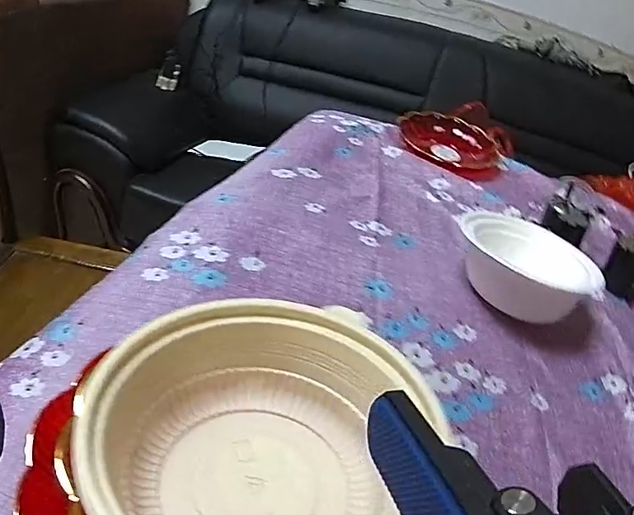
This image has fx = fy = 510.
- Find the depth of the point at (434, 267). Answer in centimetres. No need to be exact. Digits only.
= 48
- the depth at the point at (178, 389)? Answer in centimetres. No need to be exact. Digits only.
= 22
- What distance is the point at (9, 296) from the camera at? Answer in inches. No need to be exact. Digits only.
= 27
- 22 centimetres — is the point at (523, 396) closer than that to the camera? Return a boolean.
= false
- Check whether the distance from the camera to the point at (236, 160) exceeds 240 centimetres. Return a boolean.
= false
